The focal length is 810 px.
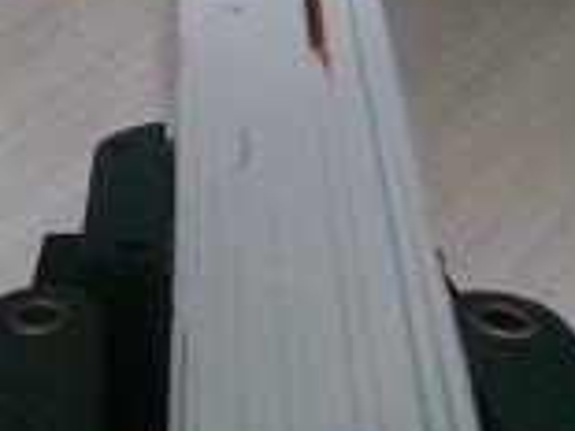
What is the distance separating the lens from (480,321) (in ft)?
0.269

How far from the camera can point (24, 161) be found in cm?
21.2

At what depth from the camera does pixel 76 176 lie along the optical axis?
0.213 m

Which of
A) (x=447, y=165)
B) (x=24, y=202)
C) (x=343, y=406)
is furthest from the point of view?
(x=447, y=165)

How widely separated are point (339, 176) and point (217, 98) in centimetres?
1.5

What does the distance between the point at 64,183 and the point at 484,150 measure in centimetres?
11.9

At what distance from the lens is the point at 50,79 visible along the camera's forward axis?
22.6 centimetres

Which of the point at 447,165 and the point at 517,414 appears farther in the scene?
the point at 447,165

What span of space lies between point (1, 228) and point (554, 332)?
6.17 inches

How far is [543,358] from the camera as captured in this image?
7.7cm

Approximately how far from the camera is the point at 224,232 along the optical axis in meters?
0.075

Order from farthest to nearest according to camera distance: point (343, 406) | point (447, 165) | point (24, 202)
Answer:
point (447, 165), point (24, 202), point (343, 406)

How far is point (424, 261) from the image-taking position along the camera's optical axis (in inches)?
3.02

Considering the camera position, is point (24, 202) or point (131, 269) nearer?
point (131, 269)

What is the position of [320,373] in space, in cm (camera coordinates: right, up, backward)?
(0.2, -1.3, -6.9)

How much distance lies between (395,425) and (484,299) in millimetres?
22

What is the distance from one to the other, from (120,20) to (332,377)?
0.635 ft

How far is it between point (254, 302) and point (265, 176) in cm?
1.4

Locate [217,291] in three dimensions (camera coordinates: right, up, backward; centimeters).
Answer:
(-0.6, -0.7, -7.2)

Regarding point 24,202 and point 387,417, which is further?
point 24,202

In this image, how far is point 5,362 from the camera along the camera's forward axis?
69 millimetres

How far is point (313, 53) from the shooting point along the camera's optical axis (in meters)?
0.089

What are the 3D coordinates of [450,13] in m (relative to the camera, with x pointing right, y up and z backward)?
(0.050, 0.064, -0.261)
